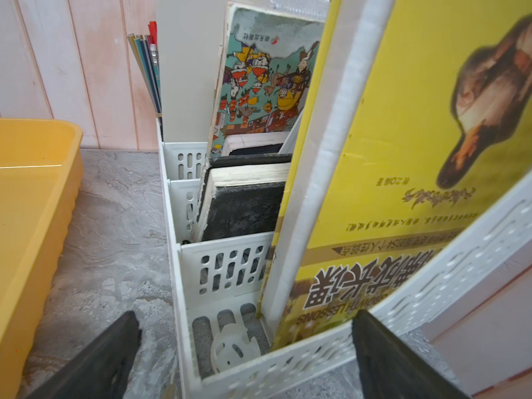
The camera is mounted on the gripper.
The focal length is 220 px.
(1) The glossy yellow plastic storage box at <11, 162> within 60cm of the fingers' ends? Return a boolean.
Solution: true
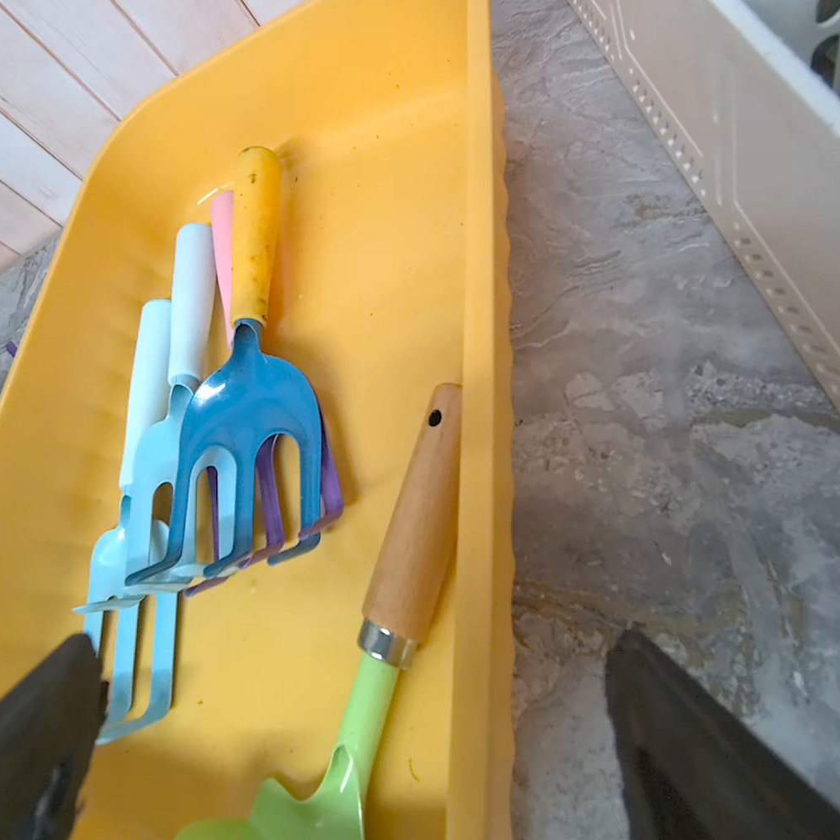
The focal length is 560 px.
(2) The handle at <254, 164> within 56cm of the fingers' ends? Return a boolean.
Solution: true
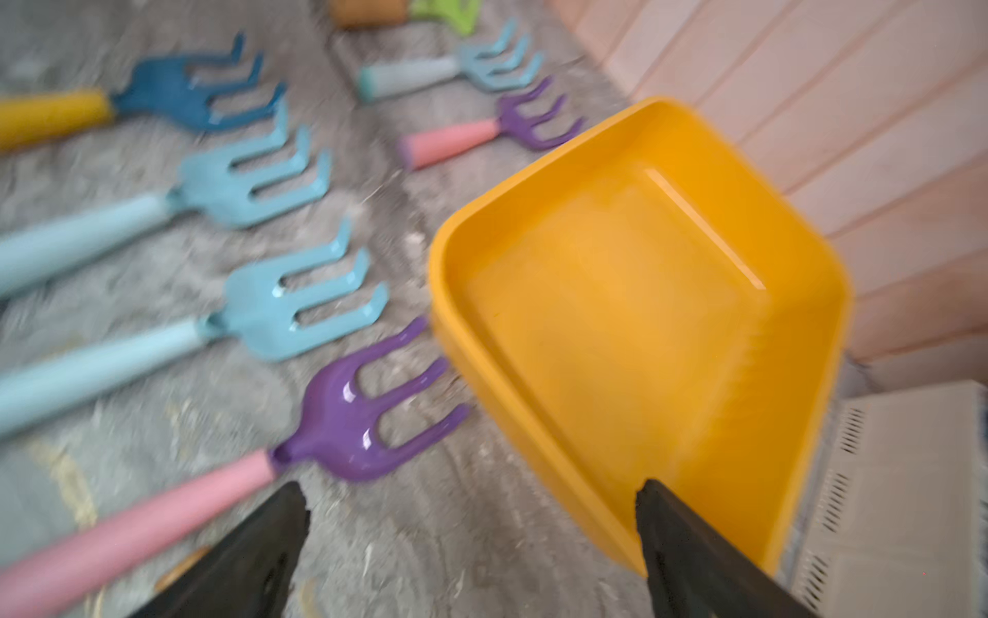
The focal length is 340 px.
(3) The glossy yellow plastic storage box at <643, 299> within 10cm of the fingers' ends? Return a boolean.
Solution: false
